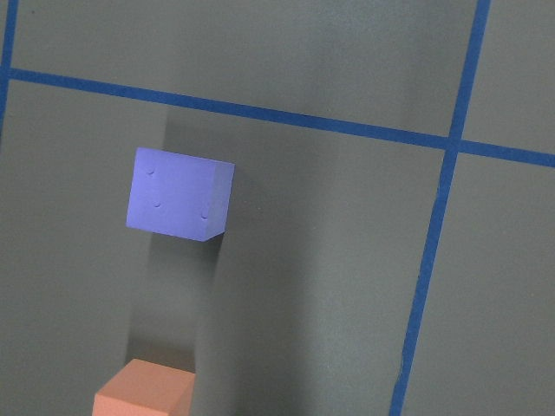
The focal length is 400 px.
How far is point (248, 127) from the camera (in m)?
0.344
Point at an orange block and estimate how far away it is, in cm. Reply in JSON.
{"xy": [147, 389], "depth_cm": 32.9}
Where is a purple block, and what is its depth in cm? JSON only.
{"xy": [179, 191], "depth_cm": 29.4}
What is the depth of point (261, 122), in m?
0.343
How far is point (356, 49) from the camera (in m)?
0.329
